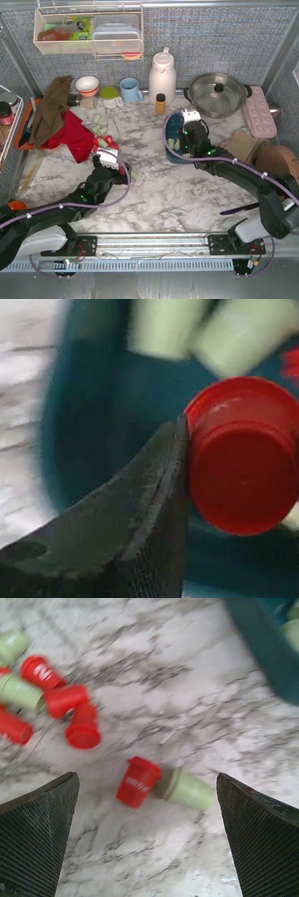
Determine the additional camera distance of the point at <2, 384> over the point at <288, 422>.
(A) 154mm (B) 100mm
A
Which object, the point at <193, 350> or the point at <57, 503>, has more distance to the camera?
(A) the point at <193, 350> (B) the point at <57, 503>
A
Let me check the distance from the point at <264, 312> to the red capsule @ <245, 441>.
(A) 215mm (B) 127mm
B
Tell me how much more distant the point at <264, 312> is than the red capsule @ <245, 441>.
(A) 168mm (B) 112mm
B
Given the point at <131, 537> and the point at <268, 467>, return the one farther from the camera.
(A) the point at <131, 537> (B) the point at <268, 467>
B
